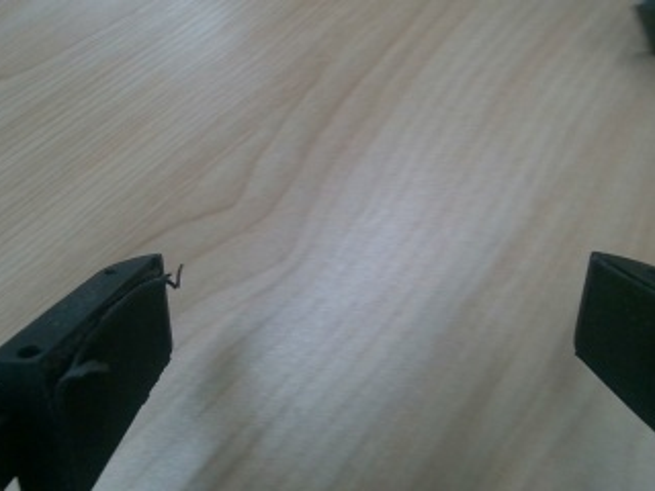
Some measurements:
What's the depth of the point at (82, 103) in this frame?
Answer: 16 centimetres.
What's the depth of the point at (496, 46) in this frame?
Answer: 17 centimetres.
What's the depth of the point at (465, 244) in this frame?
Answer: 13 centimetres.
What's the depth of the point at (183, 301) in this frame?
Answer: 13 centimetres.
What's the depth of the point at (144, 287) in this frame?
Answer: 8 centimetres.
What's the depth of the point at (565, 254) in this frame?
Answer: 13 centimetres.
